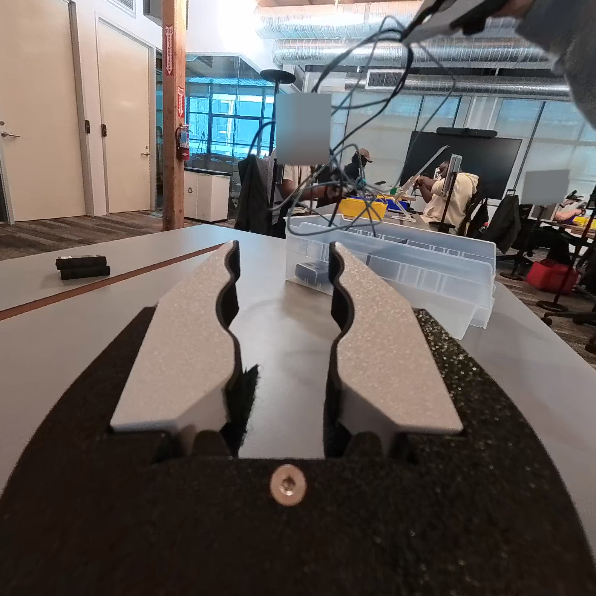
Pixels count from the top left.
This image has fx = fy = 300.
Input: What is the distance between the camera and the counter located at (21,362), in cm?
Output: around 23.5 cm
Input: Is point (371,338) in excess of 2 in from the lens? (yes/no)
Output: yes
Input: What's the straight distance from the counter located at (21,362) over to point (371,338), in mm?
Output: around 285 mm
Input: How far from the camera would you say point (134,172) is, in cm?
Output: around 441.5 cm
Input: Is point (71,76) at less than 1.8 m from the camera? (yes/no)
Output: no
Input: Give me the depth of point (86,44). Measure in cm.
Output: around 323.9 cm
